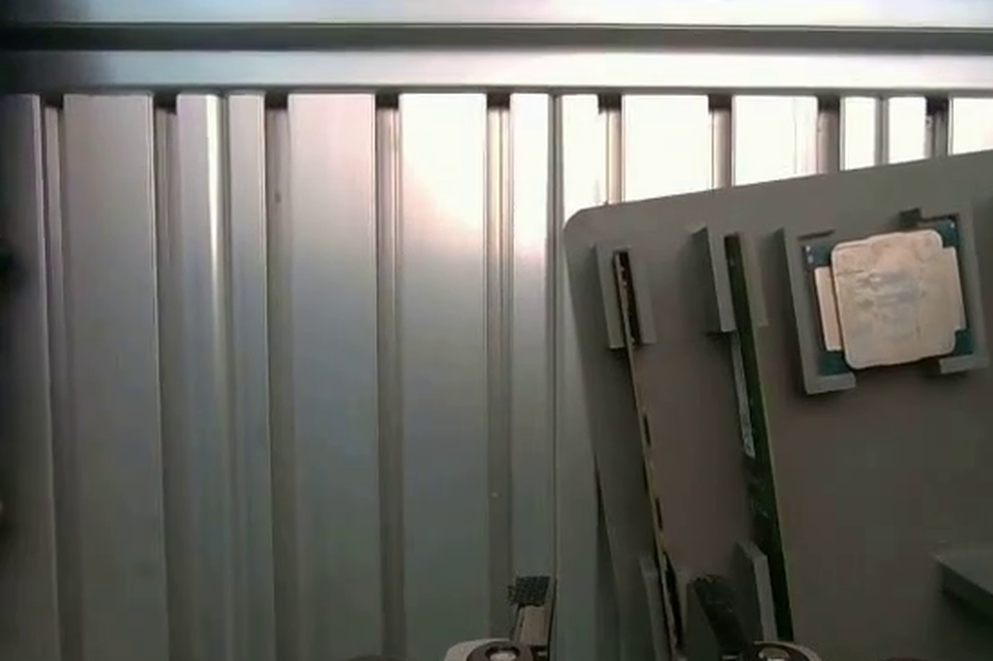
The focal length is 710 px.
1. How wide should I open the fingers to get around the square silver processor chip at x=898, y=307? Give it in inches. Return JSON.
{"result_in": 1.9}
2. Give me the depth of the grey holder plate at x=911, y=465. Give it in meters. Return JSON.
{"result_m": 0.253}
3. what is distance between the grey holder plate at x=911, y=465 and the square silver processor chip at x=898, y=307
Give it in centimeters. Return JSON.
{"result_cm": 5.9}
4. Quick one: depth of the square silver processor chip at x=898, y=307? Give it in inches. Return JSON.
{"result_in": 9.3}
